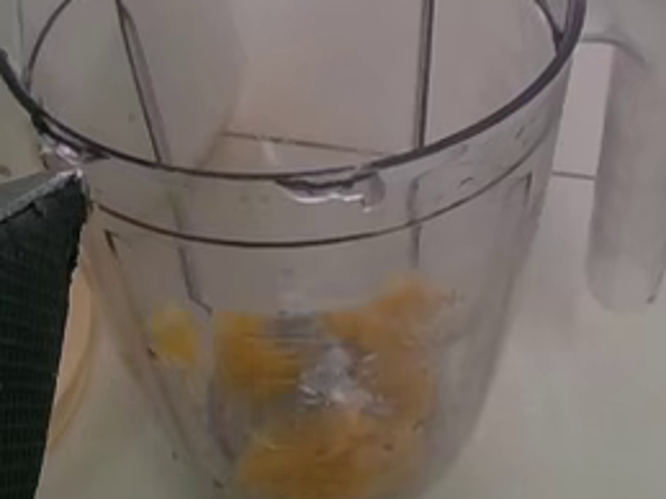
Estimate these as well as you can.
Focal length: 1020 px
Is the distance from the camera to point column 330, row 443 greater than the distance to point column 57, row 281? yes
What's the depth of point column 595, row 453 in this frame? 35.0 cm
Can you tell if point column 363, row 181 is closer to the camera than point column 531, row 459? yes
Which of point column 309, row 199 and point column 531, row 441 is at the greater distance from the camera? point column 531, row 441
How far is point column 531, row 441 to point column 57, row 281? 28.2 cm
